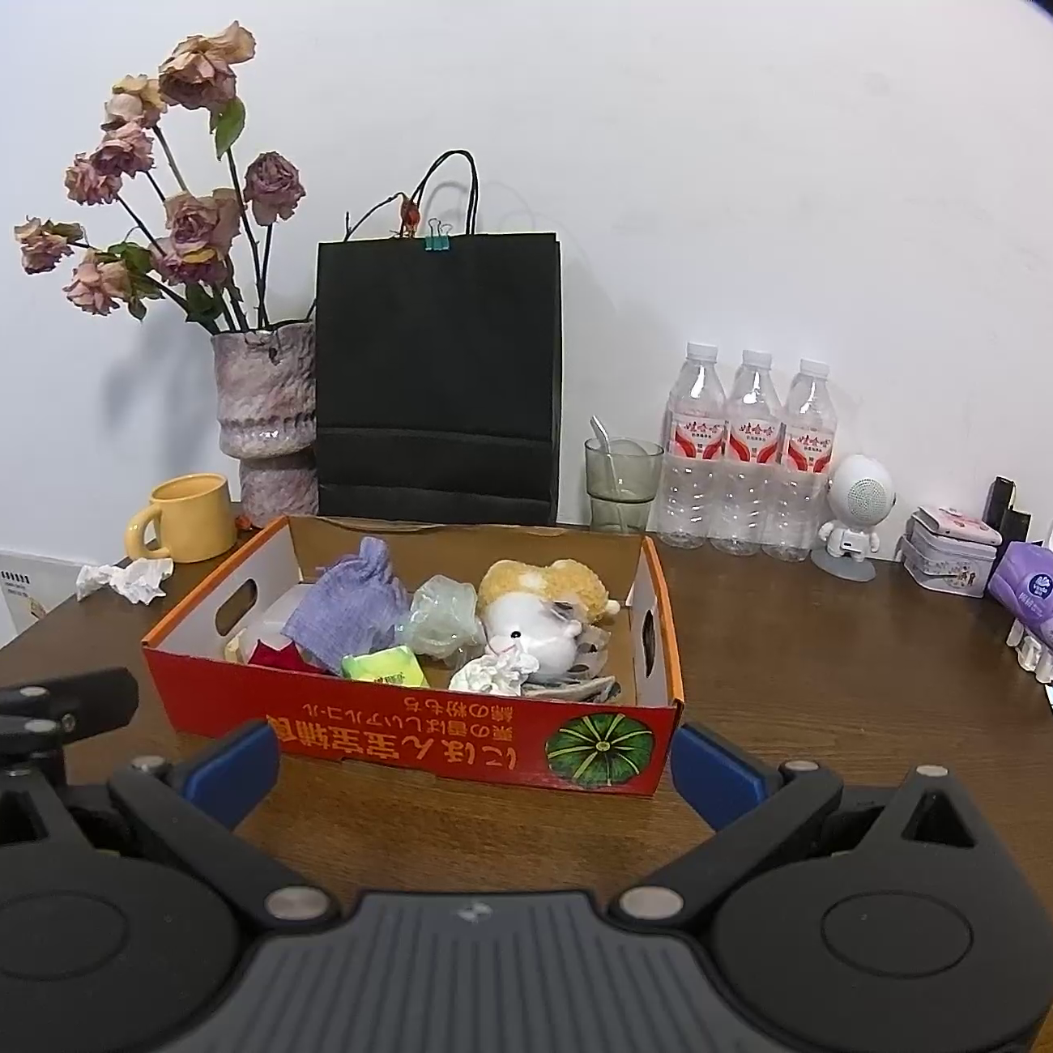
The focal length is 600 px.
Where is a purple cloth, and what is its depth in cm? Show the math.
Location: (351, 608)
Edge pixels: (320, 577), (393, 636)
Span in the image = √((393 − 320)² + (636 − 577)²) = 94 px
True span ≈ 7.1 cm
Distance = focal length × true span / span in the image = 600 × 7.1 / 94 = 45.3 cm
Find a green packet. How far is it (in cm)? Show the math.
Location: (396, 667)
Edge pixels: (343, 666), (419, 666)
Span in the image = 419 − 343 = 76 px
True span ≈ 5.0 cm
Distance = focal length × true span / span in the image = 600 × 5.0 / 76 = 39.5 cm
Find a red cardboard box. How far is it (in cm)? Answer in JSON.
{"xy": [612, 748], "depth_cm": 31.6}
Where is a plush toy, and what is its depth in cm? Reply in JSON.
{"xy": [572, 582], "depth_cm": 46.5}
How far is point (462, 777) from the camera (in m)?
0.346
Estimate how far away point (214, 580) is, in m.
0.427
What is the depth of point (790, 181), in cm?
47.6
